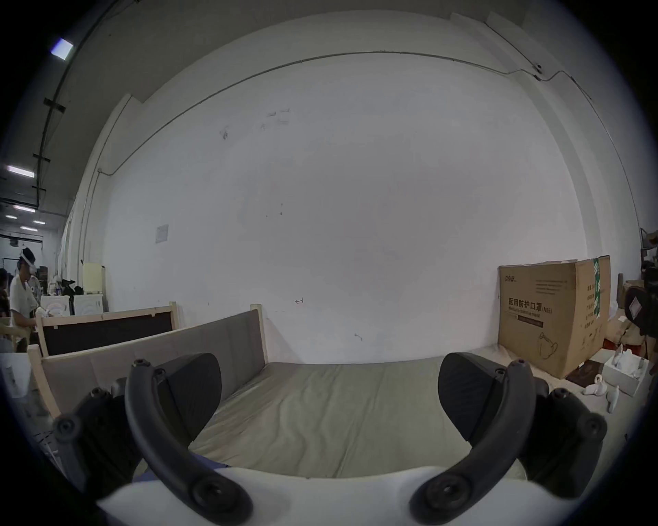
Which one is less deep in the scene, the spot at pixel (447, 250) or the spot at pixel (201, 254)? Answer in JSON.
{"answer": "spot at pixel (447, 250)"}
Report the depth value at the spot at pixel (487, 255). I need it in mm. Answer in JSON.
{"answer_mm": 942}
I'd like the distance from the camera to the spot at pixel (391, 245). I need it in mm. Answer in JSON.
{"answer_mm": 1053}
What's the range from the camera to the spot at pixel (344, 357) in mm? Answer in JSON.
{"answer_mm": 1062}
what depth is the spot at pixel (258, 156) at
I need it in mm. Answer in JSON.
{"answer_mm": 1232}
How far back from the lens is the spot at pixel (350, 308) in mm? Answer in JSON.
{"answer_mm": 1073}
